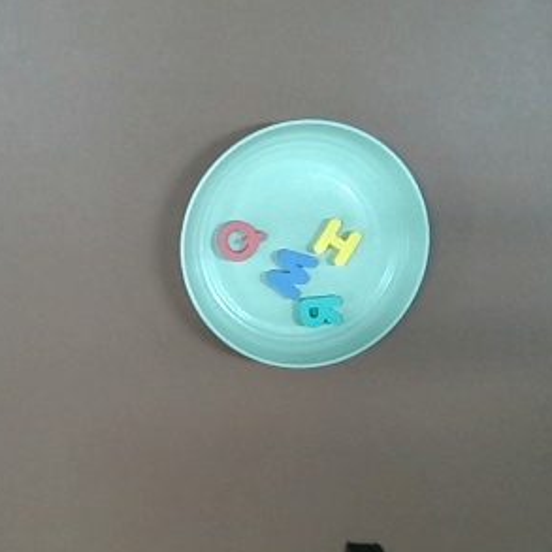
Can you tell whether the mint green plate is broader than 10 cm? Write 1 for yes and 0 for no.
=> 1
